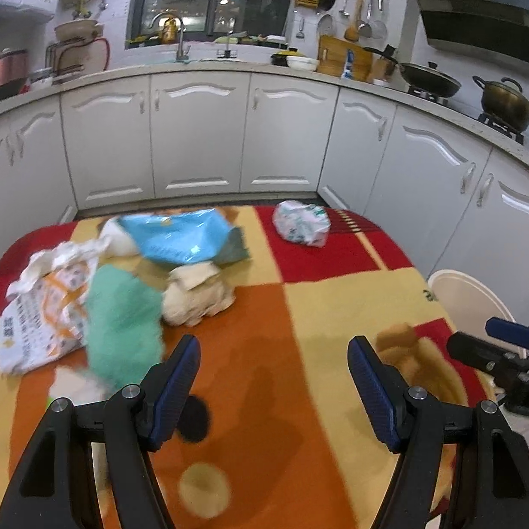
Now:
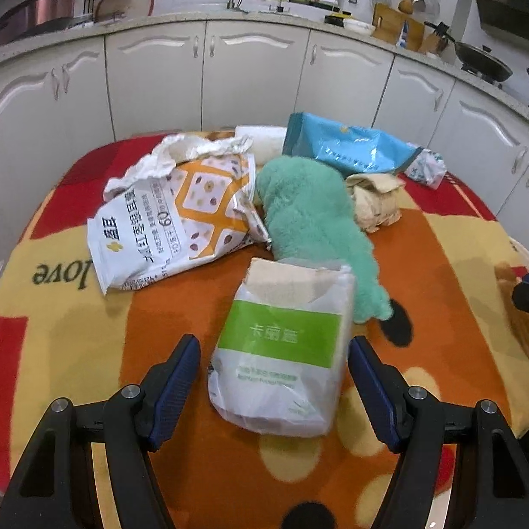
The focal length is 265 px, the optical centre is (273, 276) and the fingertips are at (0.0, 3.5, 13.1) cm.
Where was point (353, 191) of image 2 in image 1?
[167, 288]
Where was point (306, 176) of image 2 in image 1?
[100, 293]
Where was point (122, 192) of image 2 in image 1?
[16, 296]
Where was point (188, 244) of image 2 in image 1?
[47, 344]
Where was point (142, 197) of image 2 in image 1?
[25, 302]
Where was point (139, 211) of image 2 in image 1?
[24, 314]
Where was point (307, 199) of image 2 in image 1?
[99, 314]
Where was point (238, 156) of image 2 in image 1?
[84, 263]
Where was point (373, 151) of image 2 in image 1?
[198, 238]
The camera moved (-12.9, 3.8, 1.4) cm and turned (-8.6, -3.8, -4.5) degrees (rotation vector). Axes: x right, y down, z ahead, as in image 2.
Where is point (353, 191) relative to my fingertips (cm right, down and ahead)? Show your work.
Match in image 1: (167, 288)
Lens distortion: small
With the camera's turn undone = (167, 288) rotated by (8.6, 3.8, 4.5) degrees = (187, 241)
Disparity in x = 187 − 353 = -166 px
Pixels from centre = 187 − 273 = -86 px
Depth = (focal length × move right − pixels from centre × move ahead) / disparity = (265 × (-12.9) − (-86) × 1.4) / (-166) = (-3418.5 − (-120.4)) / (-166) = -3298.1 / (-166) = 19.9 cm
Right of the camera ≈ 6.5 cm
Down from the camera ≈ -6.9 cm
From the fingertips = (right, down, depth) − fingertips = (6.5, -6.9, 19.9) − (0.0, 3.5, 13.1) = (6.5, -10.4, 6.8) cm
Would closing now pinch that exact spot? no
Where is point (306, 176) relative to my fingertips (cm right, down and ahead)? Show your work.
Match in image 1: (100, 293)
Lens distortion: too large to triangulate
Estimated depth ≈ 15.4 cm
Right of the camera ≈ 2.1 cm
Down from the camera ≈ -6.1 cm
From the fingertips = (right, down, depth) − fingertips = (2.1, -6.1, 15.4) − (0.0, 3.5, 13.1) = (2.1, -9.6, 2.3) cm
Would closing now pinch that exact spot? no
